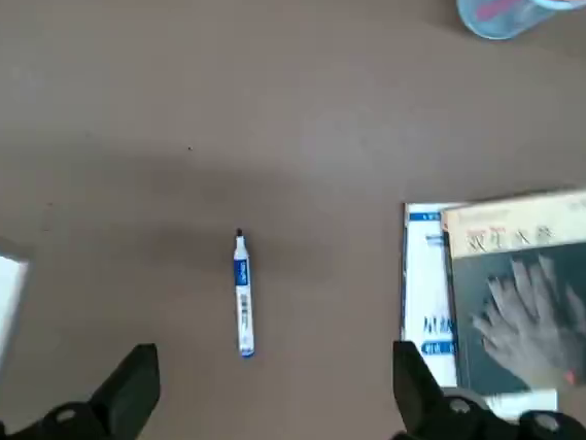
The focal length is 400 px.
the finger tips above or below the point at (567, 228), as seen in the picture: below
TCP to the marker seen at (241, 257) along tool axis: 25 cm
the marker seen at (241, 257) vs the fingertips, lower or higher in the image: higher
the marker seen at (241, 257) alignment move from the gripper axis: left by 5 cm, down by 3 cm
